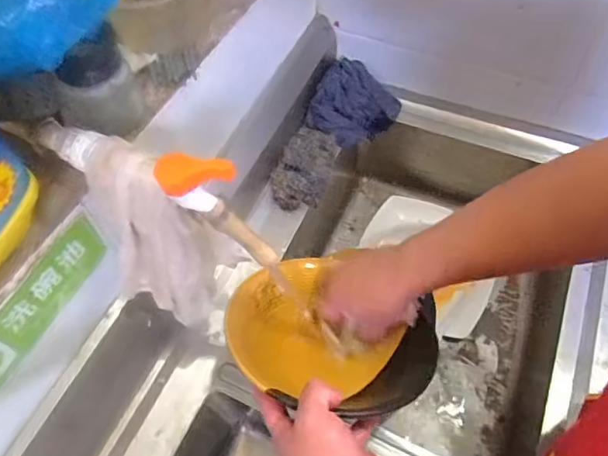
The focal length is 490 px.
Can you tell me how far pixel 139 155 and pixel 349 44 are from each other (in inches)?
22.51

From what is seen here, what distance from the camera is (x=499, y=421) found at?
2.765ft

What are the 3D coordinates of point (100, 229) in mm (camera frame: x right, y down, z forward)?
(-221, 0, 537)

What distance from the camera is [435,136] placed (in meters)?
0.90

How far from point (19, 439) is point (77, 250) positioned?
8.44 inches

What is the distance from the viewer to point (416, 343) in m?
0.56

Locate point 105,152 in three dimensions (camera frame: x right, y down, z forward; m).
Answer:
(-0.183, -0.071, 0.450)

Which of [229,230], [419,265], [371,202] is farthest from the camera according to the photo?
[371,202]

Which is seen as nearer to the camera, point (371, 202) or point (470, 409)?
point (470, 409)

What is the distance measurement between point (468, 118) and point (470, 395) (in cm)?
48.3

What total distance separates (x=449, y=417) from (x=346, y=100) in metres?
0.57

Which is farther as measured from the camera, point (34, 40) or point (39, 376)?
point (39, 376)

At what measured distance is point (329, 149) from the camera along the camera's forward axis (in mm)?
850

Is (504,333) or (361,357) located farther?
(504,333)

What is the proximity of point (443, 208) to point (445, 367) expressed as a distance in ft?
1.03

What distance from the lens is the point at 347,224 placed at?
41.54 inches

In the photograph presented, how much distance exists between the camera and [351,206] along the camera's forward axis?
3.484 feet

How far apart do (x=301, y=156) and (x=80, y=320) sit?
0.42m

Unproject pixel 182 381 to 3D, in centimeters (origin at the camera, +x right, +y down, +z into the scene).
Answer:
(-16.7, 20.7, 70.6)

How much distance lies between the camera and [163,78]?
566 mm

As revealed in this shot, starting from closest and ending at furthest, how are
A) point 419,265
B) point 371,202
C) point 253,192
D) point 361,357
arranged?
point 419,265 < point 361,357 < point 253,192 < point 371,202

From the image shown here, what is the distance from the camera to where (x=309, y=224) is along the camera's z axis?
882mm

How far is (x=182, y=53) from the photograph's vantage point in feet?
1.90
